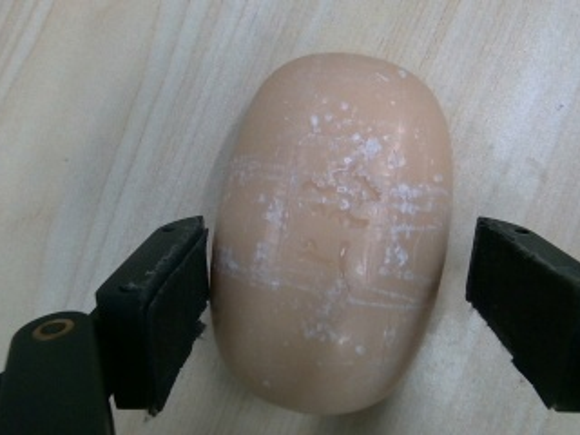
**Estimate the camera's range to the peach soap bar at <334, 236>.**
0.087m.

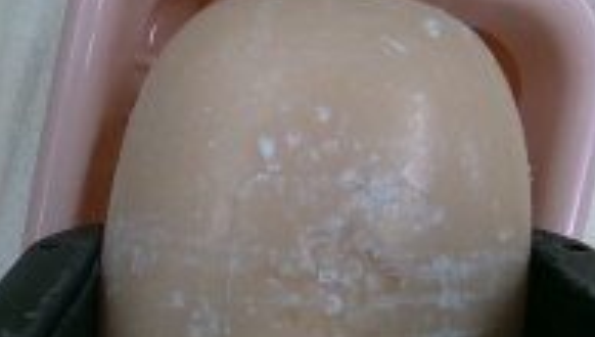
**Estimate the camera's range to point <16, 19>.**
0.130m.

